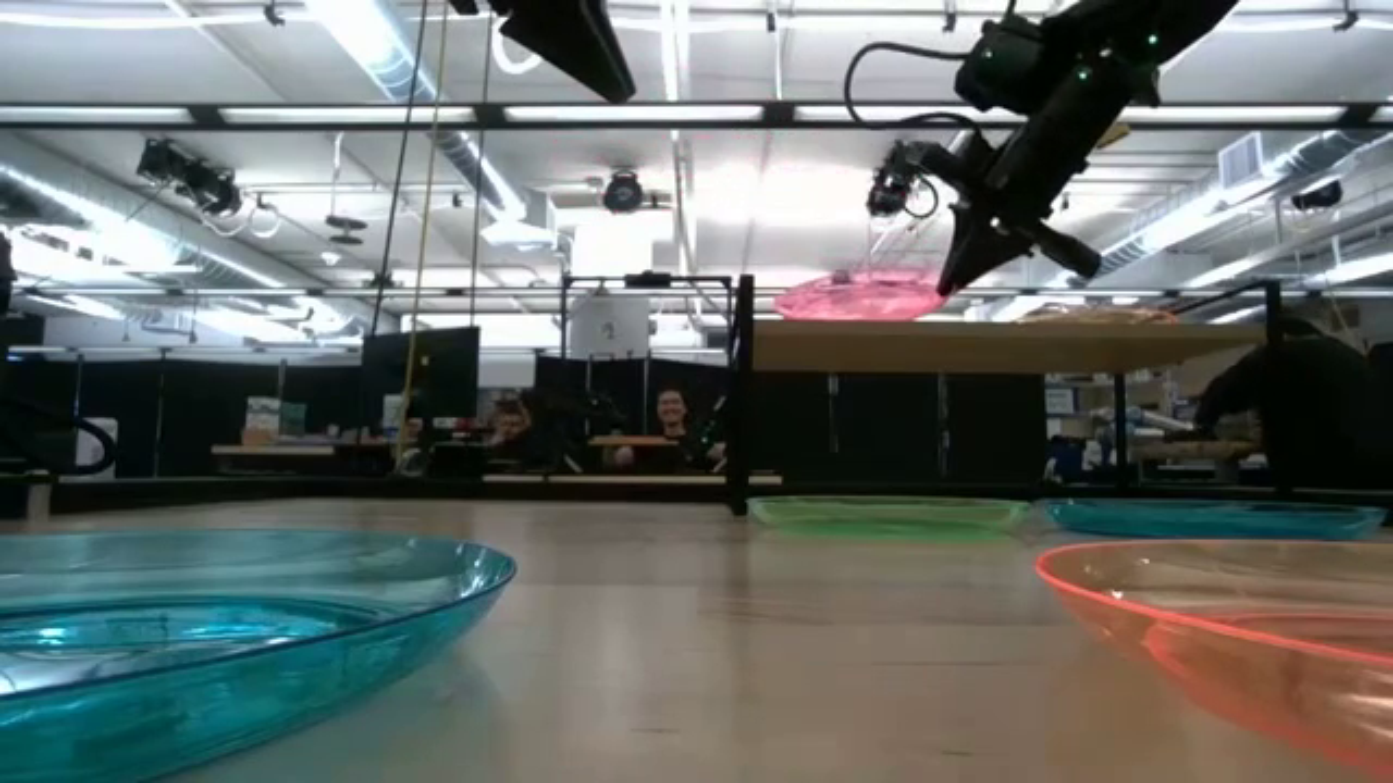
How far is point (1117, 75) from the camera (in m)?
0.534
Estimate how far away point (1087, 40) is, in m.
0.567
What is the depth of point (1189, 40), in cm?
53.9
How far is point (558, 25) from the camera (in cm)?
41.6
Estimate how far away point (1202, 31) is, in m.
0.534
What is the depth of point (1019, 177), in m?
0.567
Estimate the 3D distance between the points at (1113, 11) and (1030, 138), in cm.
9.7
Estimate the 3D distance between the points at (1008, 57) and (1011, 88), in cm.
2.5
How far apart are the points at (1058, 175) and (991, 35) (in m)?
0.140
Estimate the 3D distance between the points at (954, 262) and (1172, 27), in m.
0.220
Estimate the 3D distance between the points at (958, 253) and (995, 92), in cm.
14.1
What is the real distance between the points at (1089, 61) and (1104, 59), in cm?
1.1
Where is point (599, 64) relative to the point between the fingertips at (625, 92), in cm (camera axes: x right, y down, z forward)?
-1.3, -0.6, -2.7
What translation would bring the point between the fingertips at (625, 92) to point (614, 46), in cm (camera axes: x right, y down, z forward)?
-0.7, -3.0, 0.2
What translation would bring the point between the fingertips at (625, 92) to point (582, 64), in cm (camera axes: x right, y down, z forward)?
-2.3, -0.5, -2.8
